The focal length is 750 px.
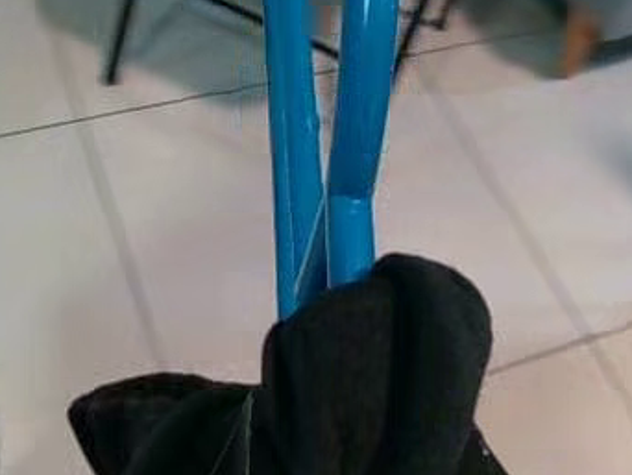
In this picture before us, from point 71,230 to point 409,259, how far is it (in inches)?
35.61

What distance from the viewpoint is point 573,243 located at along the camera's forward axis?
3.394ft

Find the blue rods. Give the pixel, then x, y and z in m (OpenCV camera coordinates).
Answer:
[364,80], at (0.006, -0.018, 0.088)

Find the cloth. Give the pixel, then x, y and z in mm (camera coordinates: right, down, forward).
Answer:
(364, 414), at (5, 18, 74)

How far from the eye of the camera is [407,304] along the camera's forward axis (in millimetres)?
79

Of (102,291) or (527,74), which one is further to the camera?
(527,74)

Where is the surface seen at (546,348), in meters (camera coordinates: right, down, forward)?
(0.288, 0.141, 0.940)

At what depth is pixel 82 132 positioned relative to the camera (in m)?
1.013

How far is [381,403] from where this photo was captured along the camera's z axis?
75 millimetres

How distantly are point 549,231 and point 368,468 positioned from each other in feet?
3.338

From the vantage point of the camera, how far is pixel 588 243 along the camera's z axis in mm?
1038

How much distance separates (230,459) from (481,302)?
3.2 cm

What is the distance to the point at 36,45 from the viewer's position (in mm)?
1088

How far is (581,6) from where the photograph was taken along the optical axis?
1081mm

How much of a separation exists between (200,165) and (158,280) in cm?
18.7

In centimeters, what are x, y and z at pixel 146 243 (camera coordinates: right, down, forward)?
(-21.5, 0.8, 93.5)

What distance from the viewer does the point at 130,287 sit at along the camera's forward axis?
897mm

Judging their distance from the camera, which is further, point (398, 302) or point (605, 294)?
point (605, 294)

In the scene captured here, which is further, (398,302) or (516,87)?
(516,87)
